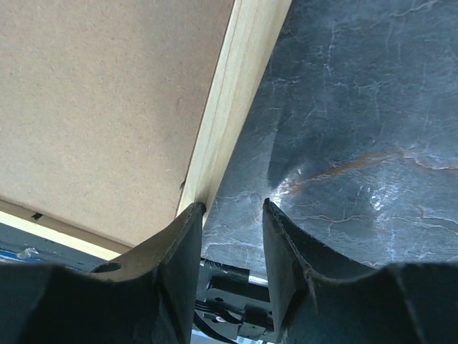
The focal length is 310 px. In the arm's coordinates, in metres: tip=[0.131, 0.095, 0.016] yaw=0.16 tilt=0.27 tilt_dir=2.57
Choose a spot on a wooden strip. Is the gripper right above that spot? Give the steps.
Wooden strip: pixel (256, 19)
Going straight down, the gripper lands at: (237, 188)
Offset right in the image ≈ 0.007 m
Offset up in the image ≈ 0.083 m
Image right, in the arm's axes = (cos(yaw), sin(yaw)) = (cos(0.16), sin(0.16)) = (0.987, 0.159)
Image up, in the arm's axes = (-sin(yaw), cos(yaw)) = (-0.159, 0.987)
Move = offset right × image right + offset up × image up = 0.007 × (0.987, 0.159) + 0.083 × (-0.159, 0.987) = (-0.006, 0.083) m
Goal = tip + move = (0.131, 0.095) + (-0.006, 0.083) = (0.125, 0.178) m
Length of the move = √((-0.006)² + 0.083²) = 0.083 m
Lined up (within 0.02 m)? 0.083 ≥ 0.02, so no
